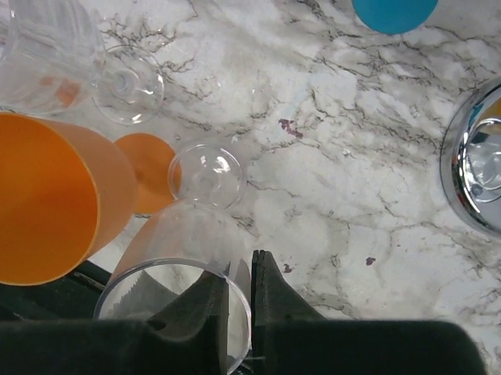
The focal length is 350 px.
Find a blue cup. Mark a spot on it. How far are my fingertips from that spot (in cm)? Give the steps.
Where the fingertips would meet: at (248, 259), depth: about 14.9 cm
Blue cup: at (386, 17), depth: about 28.8 cm
Ahead = object depth - fingertip depth = 28.8 - 14.9 = 13.9 cm
Right of the fingertips: about 11.1 cm
Down from the fingertips: about -18.5 cm
Distance = sqrt(ahead^2 + right^2 + down^2) = sqrt(13.9^2 + 11.1^2 + (-18.5)^2) = 25.7 cm
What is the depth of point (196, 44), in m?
0.30
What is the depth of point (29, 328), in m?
0.03
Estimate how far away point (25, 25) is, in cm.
13.9
